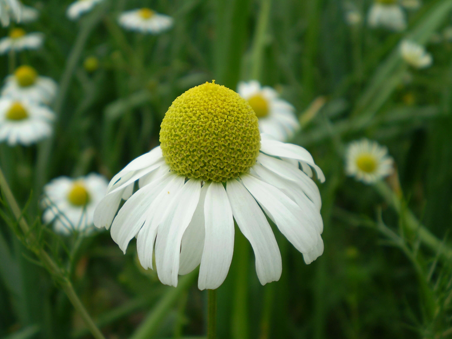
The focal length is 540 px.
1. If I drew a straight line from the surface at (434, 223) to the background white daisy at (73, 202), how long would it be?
From the surface at (434, 223) to the background white daisy at (73, 202) it is 8.3 cm.
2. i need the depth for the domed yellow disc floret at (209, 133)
The domed yellow disc floret at (209, 133) appears at a camera distance of 5.4 cm.
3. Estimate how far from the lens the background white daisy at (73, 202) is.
The image puts the background white daisy at (73, 202) at a depth of 12.6 cm.
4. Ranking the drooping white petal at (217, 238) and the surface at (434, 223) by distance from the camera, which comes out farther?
When the drooping white petal at (217, 238) and the surface at (434, 223) are compared by camera distance, the farther is the surface at (434, 223).
